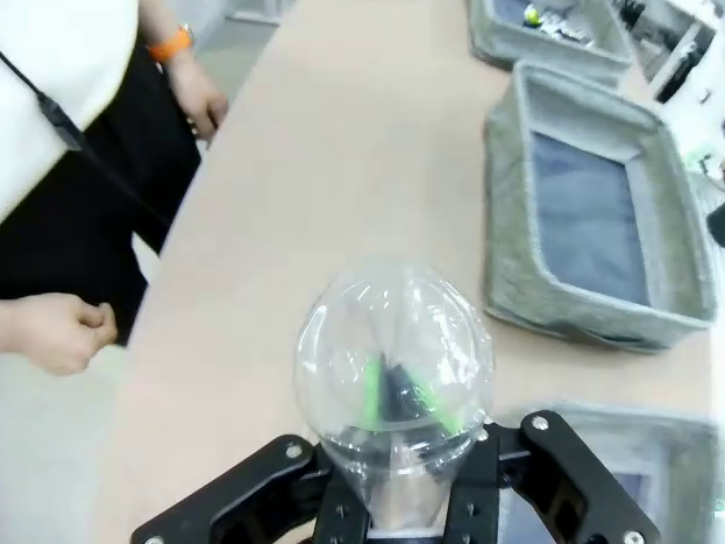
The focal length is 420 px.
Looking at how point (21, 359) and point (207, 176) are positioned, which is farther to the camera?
point (21, 359)

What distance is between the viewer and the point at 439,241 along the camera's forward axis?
1.248ft

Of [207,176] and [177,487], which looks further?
[207,176]

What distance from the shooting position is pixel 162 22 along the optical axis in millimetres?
413

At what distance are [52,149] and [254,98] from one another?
8.92 inches

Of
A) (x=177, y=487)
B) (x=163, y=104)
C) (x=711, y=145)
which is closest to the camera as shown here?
(x=177, y=487)

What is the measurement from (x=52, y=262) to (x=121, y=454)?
0.783ft

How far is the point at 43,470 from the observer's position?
36.79 inches

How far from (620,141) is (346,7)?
42.4 cm

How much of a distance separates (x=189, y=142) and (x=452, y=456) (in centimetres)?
55.3

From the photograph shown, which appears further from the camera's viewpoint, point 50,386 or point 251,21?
point 251,21

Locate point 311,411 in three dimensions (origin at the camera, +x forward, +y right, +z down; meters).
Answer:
(0.096, -0.012, 0.033)

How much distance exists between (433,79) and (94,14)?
1.261ft

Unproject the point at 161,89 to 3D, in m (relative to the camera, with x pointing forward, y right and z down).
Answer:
(0.438, -0.243, -0.221)

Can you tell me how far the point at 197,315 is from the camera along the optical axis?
33.0 cm

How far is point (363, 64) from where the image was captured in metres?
0.477

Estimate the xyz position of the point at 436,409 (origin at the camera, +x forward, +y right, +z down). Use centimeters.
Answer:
(9.1, 1.7, 3.1)

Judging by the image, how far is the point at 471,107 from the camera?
0.462 metres

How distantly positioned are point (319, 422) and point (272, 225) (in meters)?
0.295

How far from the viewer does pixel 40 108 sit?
0.255 m

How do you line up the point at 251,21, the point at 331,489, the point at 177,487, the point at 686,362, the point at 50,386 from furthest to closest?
1. the point at 251,21
2. the point at 50,386
3. the point at 686,362
4. the point at 177,487
5. the point at 331,489

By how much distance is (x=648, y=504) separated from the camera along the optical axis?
0.929 ft

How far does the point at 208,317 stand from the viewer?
13.00 inches
